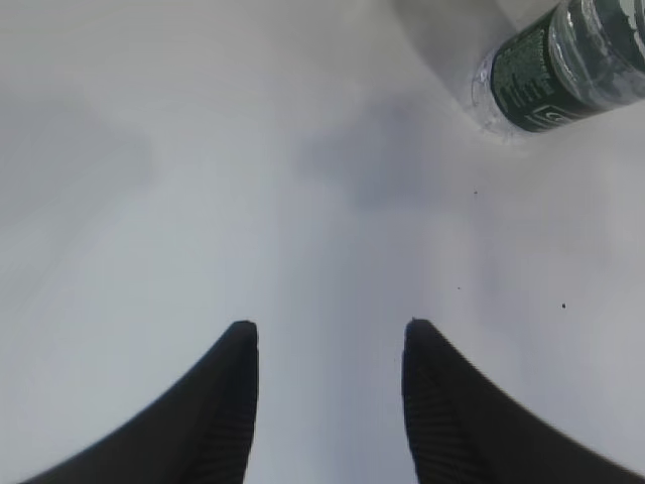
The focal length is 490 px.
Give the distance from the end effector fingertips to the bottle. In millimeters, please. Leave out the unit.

187

